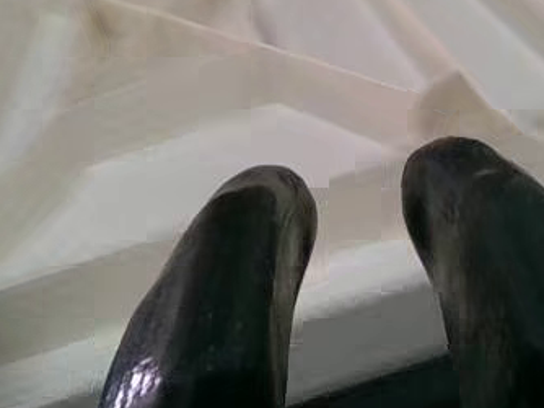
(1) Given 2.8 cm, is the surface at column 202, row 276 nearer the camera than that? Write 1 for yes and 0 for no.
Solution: 0
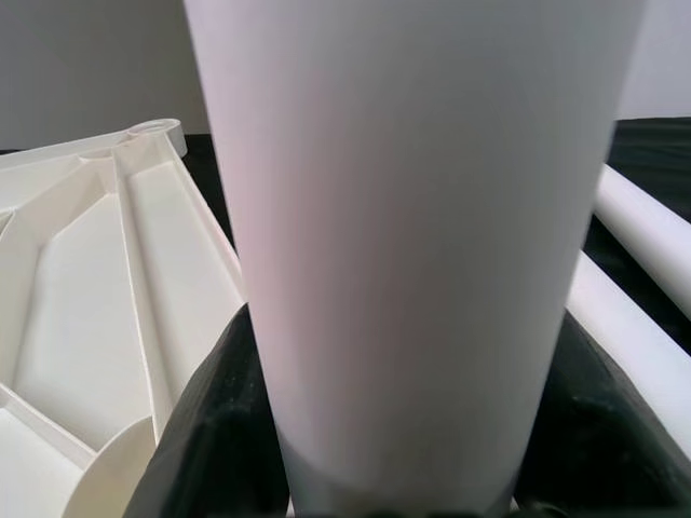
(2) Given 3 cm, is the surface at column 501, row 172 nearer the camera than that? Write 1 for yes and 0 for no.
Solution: 0
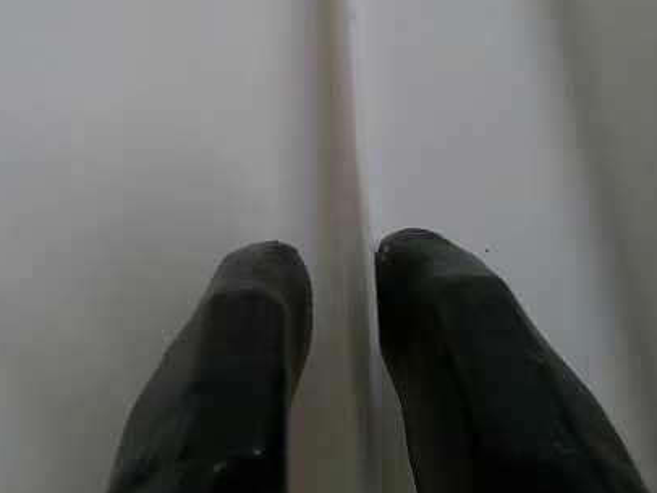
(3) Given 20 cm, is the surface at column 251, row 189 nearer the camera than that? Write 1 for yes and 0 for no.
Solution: 1
